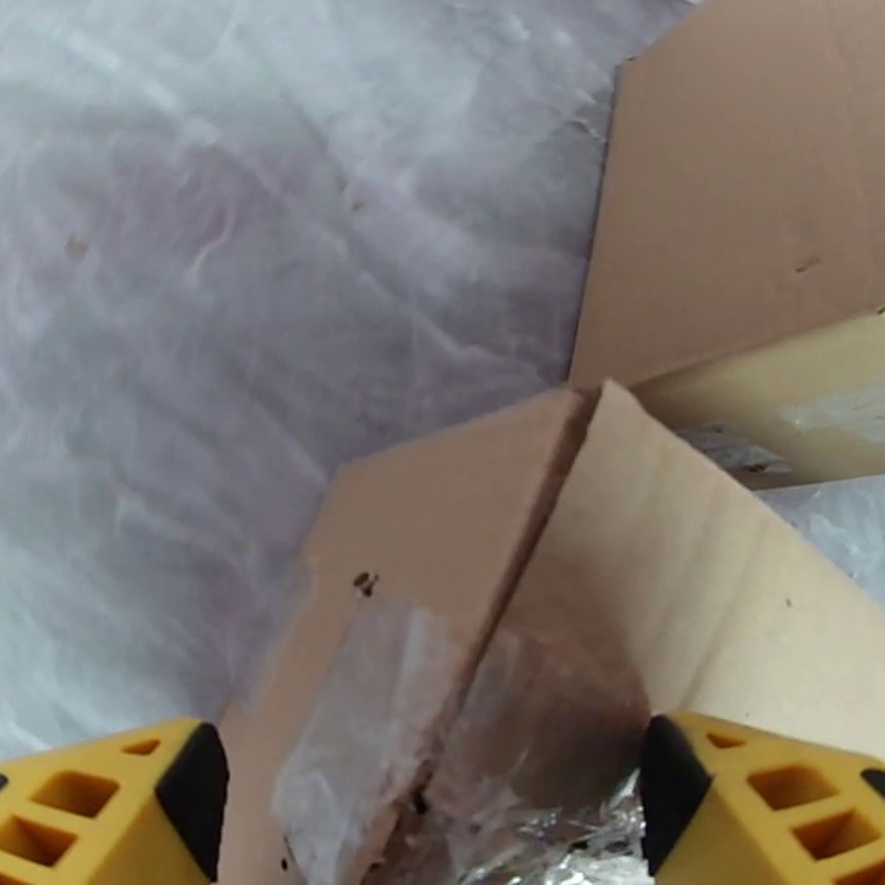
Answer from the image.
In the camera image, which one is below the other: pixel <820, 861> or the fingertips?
pixel <820, 861>
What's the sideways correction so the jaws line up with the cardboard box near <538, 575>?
right 1.2 centimeters
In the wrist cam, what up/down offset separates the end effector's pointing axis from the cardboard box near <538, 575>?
up 2.3 centimeters
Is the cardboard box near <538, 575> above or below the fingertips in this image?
above
